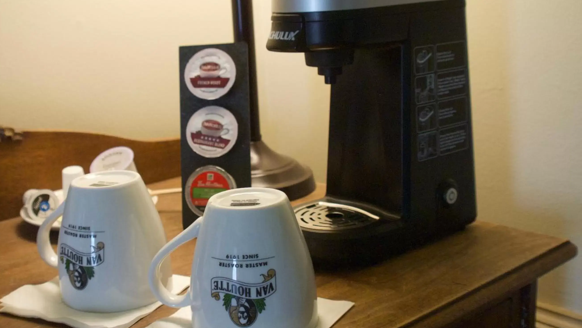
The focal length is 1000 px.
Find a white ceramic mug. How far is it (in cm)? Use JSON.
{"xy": [245, 272], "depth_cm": 72.9}
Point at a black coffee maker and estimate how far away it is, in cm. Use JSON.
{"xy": [384, 105], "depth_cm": 92.4}
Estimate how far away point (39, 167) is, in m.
1.104
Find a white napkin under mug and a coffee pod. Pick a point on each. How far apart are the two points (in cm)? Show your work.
White napkin under mug: at (74, 318), depth ≈ 80.8 cm
Coffee pod: at (209, 73), depth ≈ 97.2 cm
Offset in the image plane ≈ 23.8 cm
Depth offset = 97.2 - 80.8 = 16.4 cm
Distance = √(offset in the image plane² + depth offset²) = √(23.8² + 16.4²) = 28.9 cm
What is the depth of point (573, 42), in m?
0.992
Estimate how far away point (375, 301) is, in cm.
82.5
